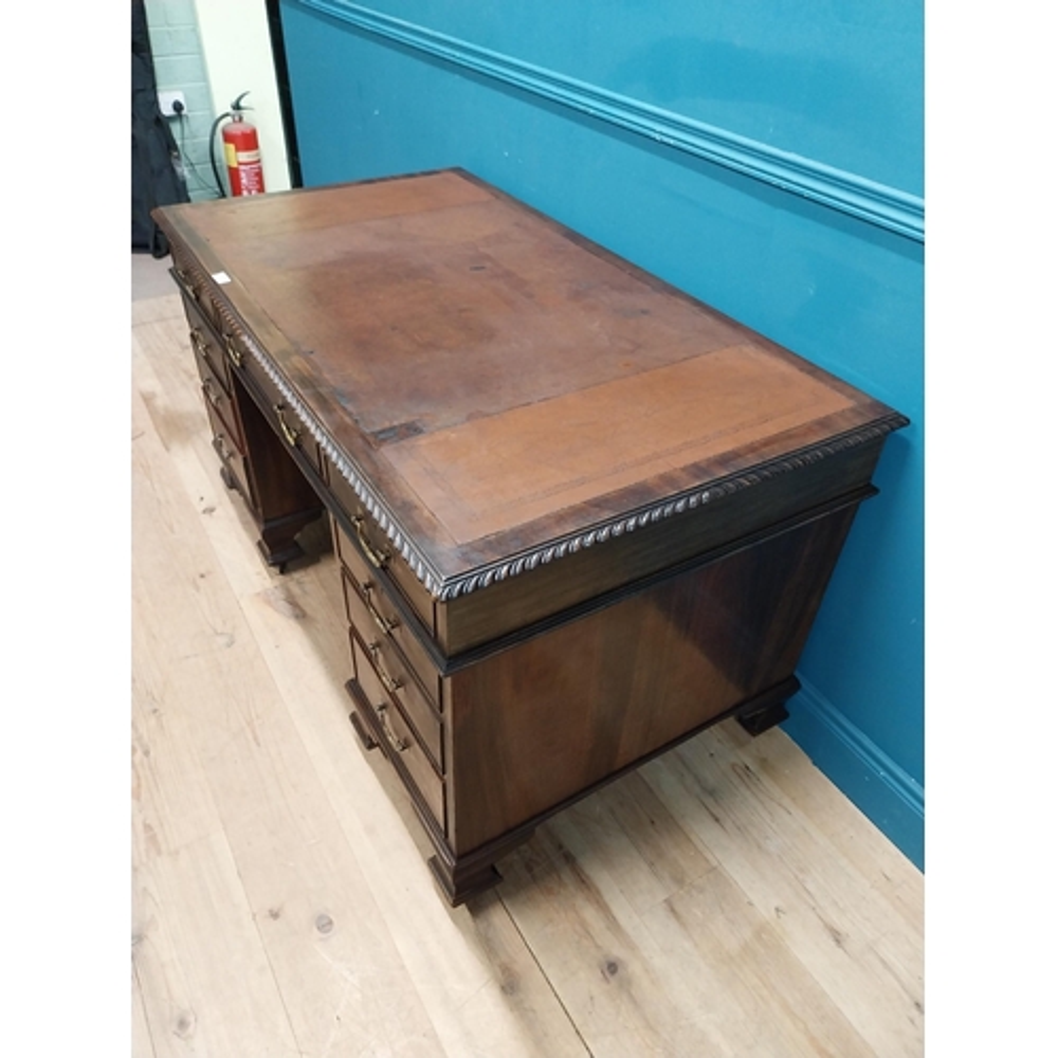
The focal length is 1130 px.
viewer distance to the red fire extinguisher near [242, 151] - 488.3 centimeters
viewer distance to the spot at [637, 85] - 240.1 centimeters
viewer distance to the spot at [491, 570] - 172.4 centimeters
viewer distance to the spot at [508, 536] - 176.5 centimeters
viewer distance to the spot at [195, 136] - 521.9 centimeters
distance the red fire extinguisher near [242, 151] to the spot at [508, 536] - 372.3 centimeters
